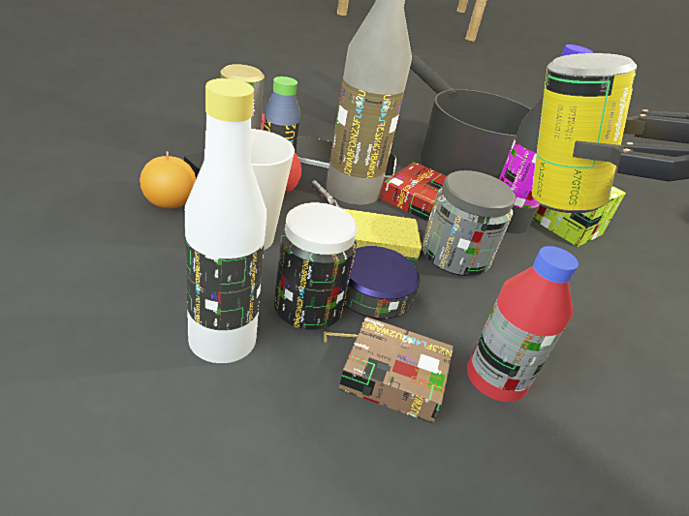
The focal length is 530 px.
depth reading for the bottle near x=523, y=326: 42.2 centimeters
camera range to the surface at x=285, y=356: 47.2 centimeters
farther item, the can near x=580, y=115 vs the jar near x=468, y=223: the jar
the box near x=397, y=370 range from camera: 44.4 centimeters
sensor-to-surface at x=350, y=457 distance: 40.2 centimeters
